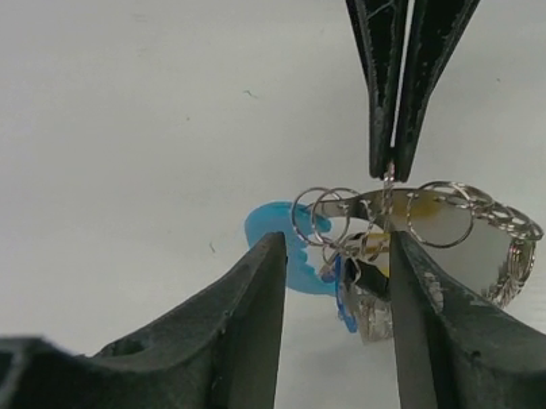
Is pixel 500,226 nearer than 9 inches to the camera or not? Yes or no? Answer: Yes.
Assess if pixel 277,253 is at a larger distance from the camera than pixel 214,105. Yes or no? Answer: No.
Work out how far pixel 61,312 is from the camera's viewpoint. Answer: 16.6 inches.
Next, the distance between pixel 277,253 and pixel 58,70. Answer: 19.7 inches.
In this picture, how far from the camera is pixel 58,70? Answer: 21.9 inches.
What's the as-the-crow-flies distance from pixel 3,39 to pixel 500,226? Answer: 24.1 inches.
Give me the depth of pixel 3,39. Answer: 24.3 inches.
